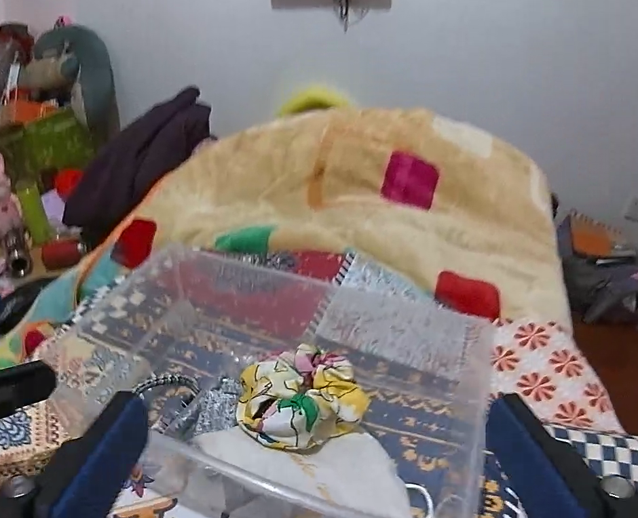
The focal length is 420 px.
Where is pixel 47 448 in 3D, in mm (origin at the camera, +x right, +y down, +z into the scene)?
(-198, 135, 235)

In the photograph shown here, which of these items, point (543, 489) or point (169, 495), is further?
point (169, 495)

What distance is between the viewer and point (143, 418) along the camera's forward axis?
100 millimetres

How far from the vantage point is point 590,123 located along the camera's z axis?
120.6cm

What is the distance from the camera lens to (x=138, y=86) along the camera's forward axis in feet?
5.12

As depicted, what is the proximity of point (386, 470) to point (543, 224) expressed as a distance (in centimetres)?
57.7

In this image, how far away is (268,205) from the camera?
0.68 metres

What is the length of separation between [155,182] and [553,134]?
128.8 cm

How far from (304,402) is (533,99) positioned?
4.642ft

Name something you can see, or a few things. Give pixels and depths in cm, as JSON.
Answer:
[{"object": "white cloth", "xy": [321, 469], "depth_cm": 19.2}, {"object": "floral scrunchie", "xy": [304, 398], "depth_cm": 21.1}]

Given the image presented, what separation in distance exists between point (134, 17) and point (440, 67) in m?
1.21

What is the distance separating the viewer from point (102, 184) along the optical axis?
2.590 ft

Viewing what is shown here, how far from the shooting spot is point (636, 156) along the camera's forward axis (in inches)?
47.33

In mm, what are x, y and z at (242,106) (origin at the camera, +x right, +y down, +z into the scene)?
(-291, -590, 1529)

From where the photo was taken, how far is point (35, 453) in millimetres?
230

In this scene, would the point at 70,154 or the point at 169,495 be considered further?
the point at 70,154

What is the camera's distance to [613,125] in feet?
3.86

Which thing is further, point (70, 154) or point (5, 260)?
point (70, 154)
